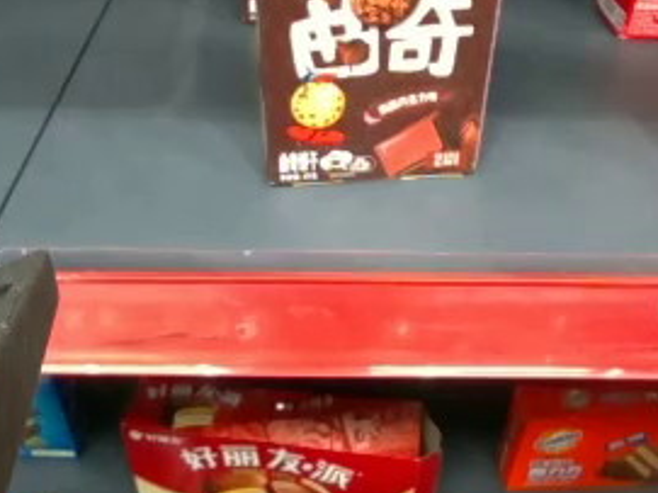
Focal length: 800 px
<question>Camera distance of the surface at (622,282)? Measure in inches. Just the number.</question>
<answer>11.4</answer>
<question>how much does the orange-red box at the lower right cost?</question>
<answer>can't tell, no price visible</answer>
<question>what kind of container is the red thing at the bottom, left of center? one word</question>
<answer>box</answer>
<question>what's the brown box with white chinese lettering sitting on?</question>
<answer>a grey shelf</answer>
<question>Depth estimate for the brown cookie box located at (375,23), please. Measure in inches. Just the number.</question>
<answer>11.8</answer>
